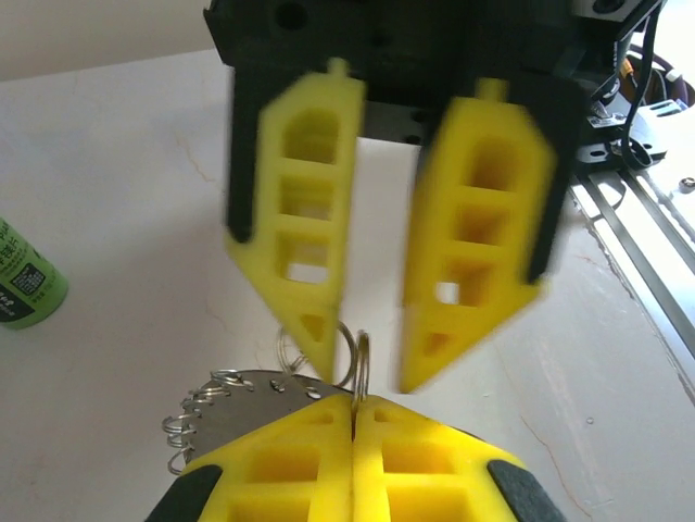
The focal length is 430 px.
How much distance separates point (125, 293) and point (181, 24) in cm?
47.4

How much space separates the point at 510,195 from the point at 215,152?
1.182ft

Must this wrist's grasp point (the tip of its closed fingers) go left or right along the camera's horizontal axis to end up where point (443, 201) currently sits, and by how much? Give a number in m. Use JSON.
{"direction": "right", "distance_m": 0.017}

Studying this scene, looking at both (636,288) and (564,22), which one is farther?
(636,288)

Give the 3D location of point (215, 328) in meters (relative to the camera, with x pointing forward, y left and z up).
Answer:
(0.273, 0.085, -0.044)

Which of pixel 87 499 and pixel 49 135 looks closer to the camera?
pixel 87 499

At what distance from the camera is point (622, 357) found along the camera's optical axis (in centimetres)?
23.0

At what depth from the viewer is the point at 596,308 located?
0.820 ft

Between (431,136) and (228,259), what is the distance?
0.761 ft

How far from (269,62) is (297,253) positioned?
3.9cm

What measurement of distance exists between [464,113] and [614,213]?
0.884ft

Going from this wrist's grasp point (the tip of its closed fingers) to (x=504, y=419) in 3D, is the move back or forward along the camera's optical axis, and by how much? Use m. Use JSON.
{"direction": "forward", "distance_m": 0.123}

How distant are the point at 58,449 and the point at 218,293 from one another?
12.4 cm

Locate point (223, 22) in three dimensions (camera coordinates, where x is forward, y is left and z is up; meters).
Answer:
(0.101, 0.030, 0.057)

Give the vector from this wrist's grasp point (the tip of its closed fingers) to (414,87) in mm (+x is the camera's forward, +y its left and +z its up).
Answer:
(18, -16, 80)

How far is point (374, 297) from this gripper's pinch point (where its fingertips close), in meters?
0.181

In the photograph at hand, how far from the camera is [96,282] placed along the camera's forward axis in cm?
31.1

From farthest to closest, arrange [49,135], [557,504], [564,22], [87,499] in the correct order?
[49,135], [87,499], [557,504], [564,22]

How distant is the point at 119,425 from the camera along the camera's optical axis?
0.239 m

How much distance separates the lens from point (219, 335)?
270mm

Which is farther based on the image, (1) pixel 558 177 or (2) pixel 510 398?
(2) pixel 510 398

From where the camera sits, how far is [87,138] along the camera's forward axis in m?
0.442

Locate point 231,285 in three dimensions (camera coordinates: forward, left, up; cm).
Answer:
(29.4, 8.0, -1.7)

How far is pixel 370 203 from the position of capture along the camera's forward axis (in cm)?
32.8

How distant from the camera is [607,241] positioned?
0.280 meters

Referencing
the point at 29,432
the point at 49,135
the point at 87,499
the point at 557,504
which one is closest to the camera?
the point at 557,504

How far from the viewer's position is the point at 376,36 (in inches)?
3.71
